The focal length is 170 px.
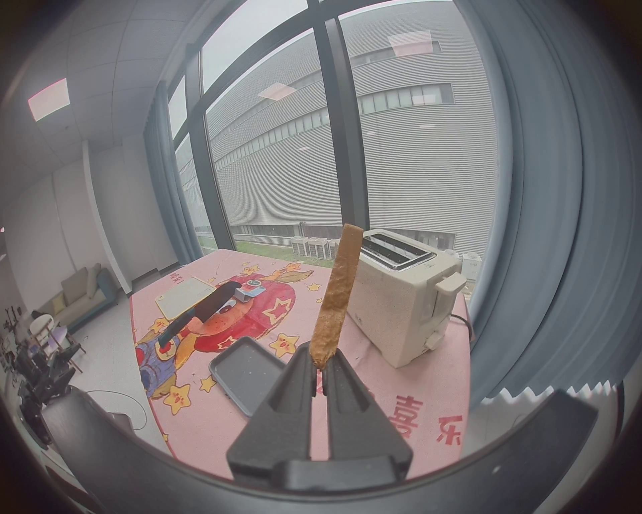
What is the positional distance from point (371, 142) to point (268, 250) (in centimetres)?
105.1

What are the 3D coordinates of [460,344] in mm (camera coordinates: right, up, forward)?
(254, -160, 243)

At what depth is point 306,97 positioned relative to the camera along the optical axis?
0.69 m

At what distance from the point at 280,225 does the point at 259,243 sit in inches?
14.14

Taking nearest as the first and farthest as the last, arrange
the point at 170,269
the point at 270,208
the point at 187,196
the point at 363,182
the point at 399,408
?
the point at 399,408 → the point at 363,182 → the point at 270,208 → the point at 187,196 → the point at 170,269

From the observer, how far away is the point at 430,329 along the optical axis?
22.6 centimetres

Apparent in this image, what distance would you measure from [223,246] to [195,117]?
1.36m

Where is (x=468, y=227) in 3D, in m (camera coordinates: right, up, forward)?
(0.603, 0.118, 0.574)

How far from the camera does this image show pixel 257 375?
0.848 feet

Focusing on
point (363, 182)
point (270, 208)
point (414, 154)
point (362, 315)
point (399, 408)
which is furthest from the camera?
point (270, 208)

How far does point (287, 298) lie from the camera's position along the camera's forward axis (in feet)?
1.54

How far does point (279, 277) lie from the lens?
584 mm

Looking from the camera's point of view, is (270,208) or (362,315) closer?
(362,315)

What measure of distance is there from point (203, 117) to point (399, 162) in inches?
74.04

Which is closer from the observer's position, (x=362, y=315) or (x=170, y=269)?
(x=362, y=315)

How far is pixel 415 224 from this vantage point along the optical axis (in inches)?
27.65

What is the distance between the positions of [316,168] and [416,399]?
95.9 cm

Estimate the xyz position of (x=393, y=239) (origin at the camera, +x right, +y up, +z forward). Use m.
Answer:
(0.142, 0.033, 0.324)

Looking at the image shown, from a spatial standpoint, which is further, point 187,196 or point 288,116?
point 187,196

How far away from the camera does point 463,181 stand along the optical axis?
52.0cm

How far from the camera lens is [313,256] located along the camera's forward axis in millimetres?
1105

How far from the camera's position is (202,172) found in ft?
4.54

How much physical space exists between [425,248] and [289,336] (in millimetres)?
315
